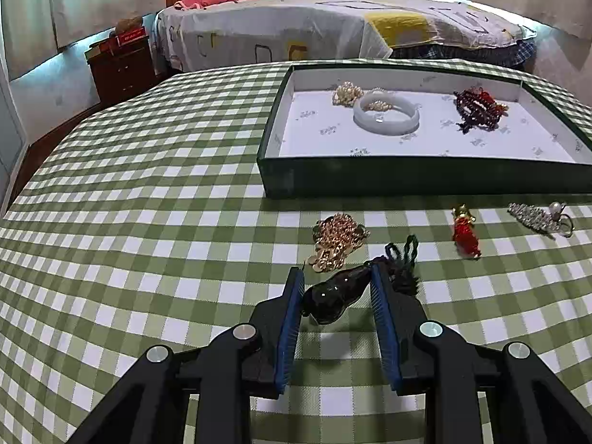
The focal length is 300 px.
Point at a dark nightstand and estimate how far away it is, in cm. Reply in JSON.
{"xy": [122, 72], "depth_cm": 143.2}
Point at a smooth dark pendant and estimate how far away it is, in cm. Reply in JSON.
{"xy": [324, 301], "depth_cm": 11.0}
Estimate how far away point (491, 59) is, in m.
0.987
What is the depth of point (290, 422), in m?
0.103
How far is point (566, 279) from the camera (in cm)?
15.2
